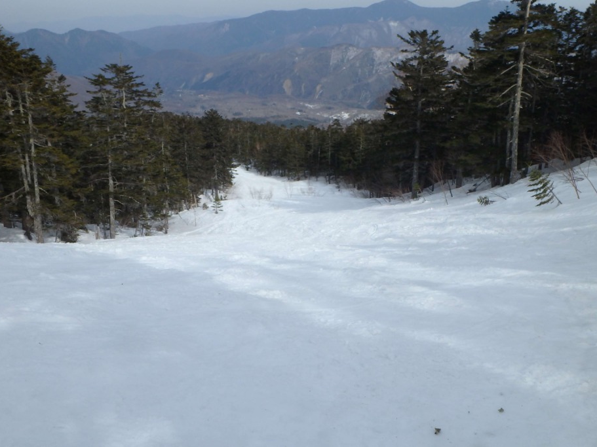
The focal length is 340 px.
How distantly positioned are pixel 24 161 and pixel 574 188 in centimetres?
2611

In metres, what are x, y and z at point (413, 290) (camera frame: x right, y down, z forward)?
(2.57, 1.51, 7.49)

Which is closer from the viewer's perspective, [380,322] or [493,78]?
[380,322]

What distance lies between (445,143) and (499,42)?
718 cm

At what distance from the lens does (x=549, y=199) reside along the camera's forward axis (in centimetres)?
1189

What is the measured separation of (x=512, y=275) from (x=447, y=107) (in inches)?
937

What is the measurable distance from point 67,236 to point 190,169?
17.9 m

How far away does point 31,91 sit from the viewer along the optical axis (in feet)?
62.5

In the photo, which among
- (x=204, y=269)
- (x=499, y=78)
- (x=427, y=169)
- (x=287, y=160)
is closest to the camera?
(x=204, y=269)

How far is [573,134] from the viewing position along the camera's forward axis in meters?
22.4

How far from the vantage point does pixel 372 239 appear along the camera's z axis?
15.0 meters

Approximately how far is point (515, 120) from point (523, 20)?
501 cm

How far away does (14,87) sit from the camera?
1824 centimetres

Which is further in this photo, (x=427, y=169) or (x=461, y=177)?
(x=427, y=169)

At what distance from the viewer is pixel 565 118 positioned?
81.0 feet

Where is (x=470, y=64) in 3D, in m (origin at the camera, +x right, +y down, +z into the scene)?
(13.61, -12.55, 26.31)

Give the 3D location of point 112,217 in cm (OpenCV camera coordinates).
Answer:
(-1303, -41, 2412)

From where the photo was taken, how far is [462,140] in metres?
23.5

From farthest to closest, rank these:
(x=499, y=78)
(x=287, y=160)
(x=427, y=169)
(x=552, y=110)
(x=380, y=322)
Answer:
1. (x=287, y=160)
2. (x=427, y=169)
3. (x=552, y=110)
4. (x=499, y=78)
5. (x=380, y=322)

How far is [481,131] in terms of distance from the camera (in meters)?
22.3

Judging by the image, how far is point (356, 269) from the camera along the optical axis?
9729 millimetres

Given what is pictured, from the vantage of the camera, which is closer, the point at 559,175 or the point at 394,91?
the point at 559,175

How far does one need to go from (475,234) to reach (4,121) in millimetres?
23695
